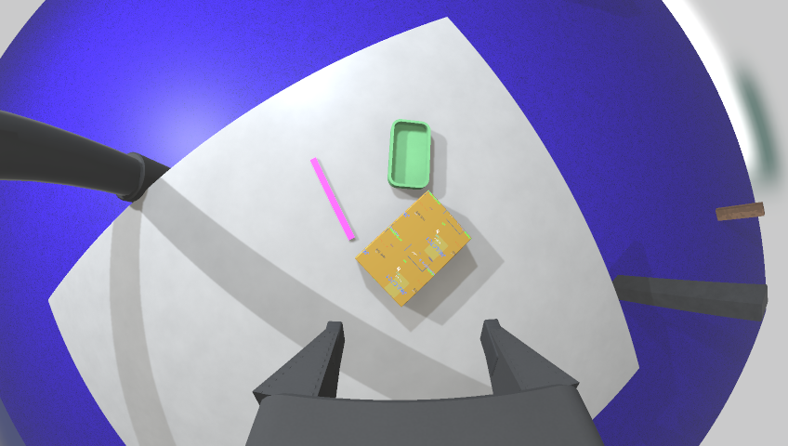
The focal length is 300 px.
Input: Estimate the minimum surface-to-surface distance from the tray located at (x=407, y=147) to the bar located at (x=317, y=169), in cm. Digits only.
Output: 8
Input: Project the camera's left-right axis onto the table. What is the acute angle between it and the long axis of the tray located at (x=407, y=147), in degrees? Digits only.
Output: 87
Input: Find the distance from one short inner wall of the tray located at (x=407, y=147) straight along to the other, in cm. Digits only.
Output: 10
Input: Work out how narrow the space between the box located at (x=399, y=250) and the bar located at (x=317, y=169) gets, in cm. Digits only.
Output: 2
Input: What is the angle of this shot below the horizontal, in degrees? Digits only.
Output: 82
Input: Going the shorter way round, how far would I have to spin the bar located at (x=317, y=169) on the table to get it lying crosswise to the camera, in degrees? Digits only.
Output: 63
